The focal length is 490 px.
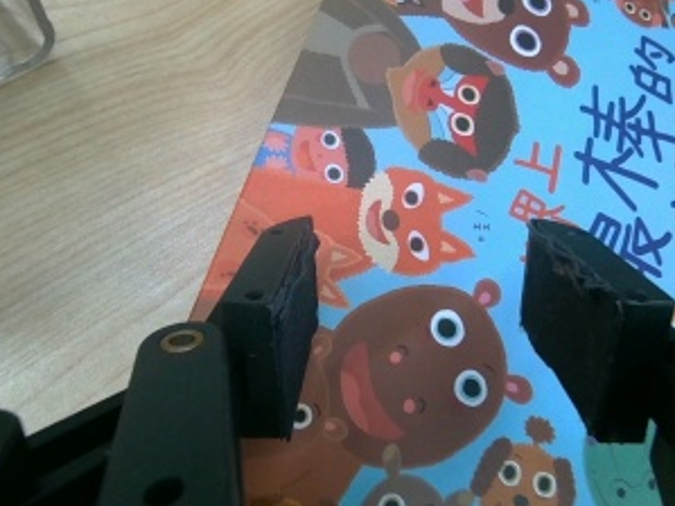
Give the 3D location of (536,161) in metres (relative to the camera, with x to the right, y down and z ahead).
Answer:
(0.060, -0.028, 0.144)

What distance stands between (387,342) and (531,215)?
5.8 cm

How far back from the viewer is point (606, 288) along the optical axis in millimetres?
70

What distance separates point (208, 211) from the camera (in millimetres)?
142

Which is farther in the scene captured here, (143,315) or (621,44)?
(621,44)

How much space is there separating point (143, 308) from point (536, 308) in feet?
0.321

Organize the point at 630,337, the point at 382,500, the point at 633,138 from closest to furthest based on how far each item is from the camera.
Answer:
the point at 630,337 → the point at 382,500 → the point at 633,138

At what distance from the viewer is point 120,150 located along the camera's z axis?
142mm

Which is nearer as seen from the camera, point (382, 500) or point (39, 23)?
point (382, 500)

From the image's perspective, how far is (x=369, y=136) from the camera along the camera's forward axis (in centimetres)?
13.5

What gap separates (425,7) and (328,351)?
0.109 m

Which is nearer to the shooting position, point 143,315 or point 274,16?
point 143,315

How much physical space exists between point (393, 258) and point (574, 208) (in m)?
0.060

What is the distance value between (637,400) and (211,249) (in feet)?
0.356

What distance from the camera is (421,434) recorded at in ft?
0.382

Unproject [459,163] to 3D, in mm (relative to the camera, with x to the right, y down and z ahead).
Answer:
(35, -26, 138)

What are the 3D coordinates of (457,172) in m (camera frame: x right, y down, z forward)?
(0.034, -0.023, 0.137)

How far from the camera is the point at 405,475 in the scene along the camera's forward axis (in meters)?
0.113

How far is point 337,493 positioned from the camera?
0.360 ft

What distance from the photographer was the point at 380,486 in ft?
0.366

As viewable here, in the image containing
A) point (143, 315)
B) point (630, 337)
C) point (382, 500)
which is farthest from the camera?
point (143, 315)

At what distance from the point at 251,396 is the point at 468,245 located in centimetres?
7.8

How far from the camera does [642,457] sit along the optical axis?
12.3cm
